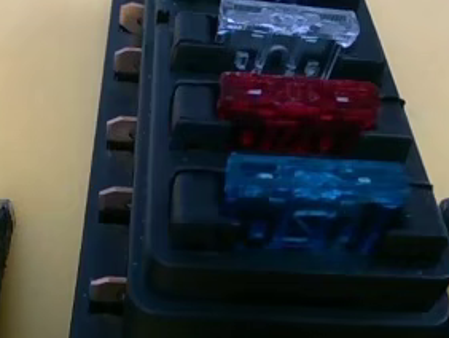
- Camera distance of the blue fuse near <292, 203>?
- around 74 mm
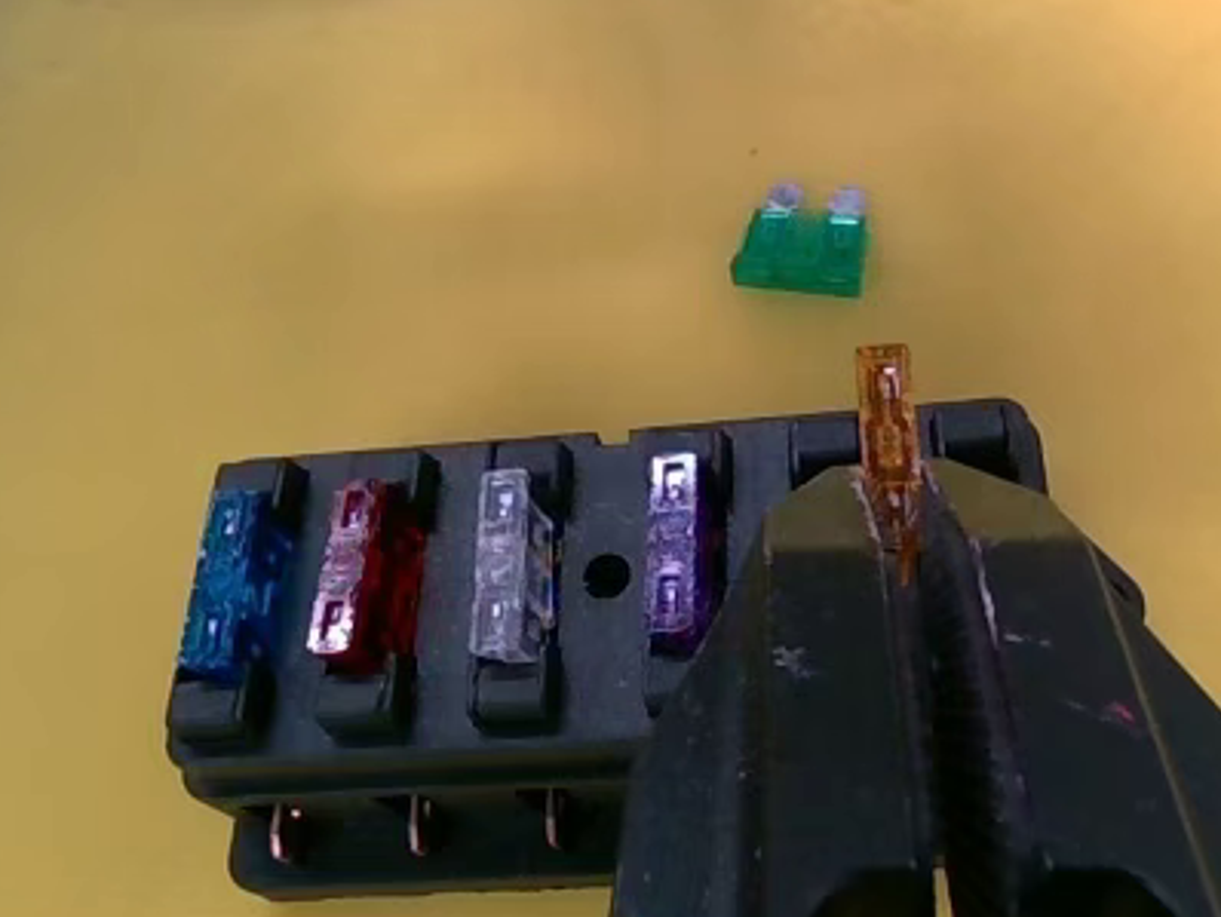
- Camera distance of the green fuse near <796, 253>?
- around 166 mm
